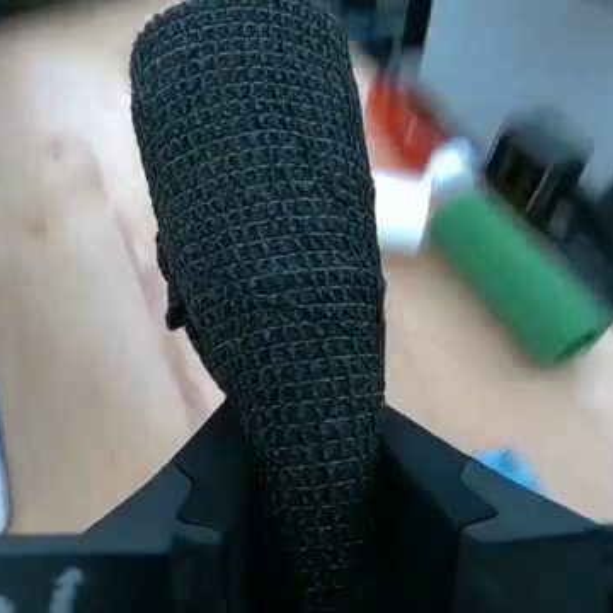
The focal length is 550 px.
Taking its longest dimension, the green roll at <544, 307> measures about 105 mm.
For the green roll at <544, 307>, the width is 40 mm.
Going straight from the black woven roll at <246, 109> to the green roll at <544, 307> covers 240 mm.
